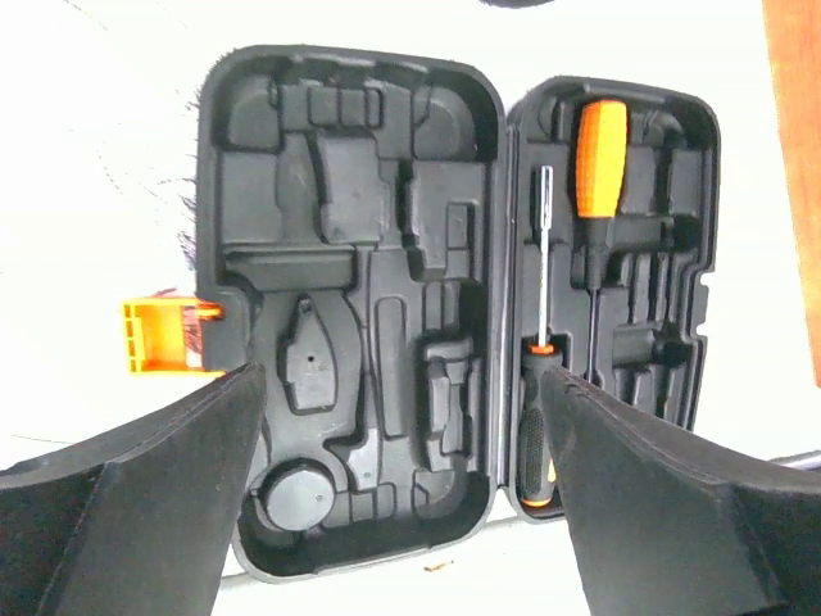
<question>How far is the case at 368,262 laterally from where the fingertips are?</question>
<answer>Left: 1.9cm</answer>
<question>How far apart are the jaw tips and the screwdriver at 536,474?</question>
<answer>Approx. 17.9cm</answer>
<question>Robot, how far forward along the gripper's axis is the case at 368,262 from your fingertips?</question>
<answer>Approx. 10.4cm</answer>
